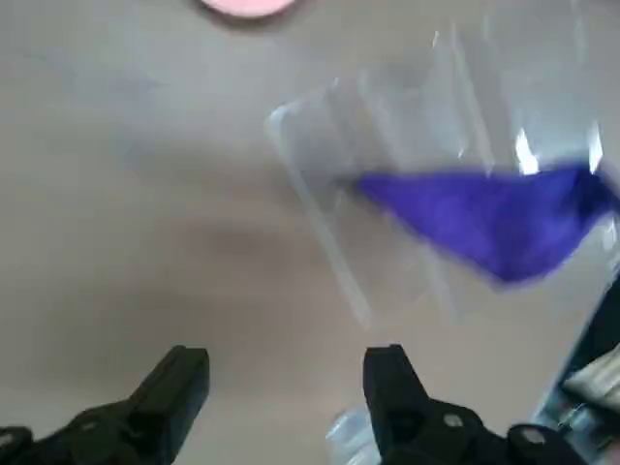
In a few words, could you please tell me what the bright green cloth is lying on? The cloth is purple, on clear plastic.
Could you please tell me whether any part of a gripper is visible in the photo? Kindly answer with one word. Yes
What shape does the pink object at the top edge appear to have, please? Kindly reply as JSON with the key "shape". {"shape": "round"}
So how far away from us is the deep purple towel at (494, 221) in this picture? 0.347 m
